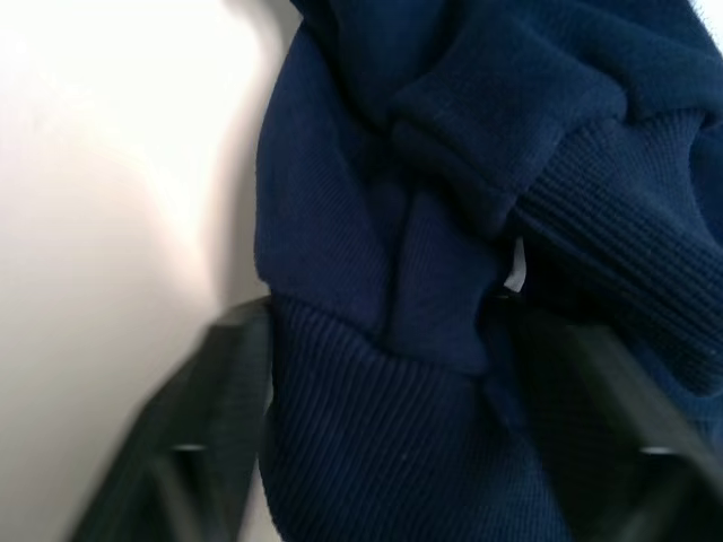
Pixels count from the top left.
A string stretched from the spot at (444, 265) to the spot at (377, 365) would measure 2 cm.
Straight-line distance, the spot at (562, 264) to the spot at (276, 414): 6 cm.
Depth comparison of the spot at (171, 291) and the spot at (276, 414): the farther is the spot at (171, 291).
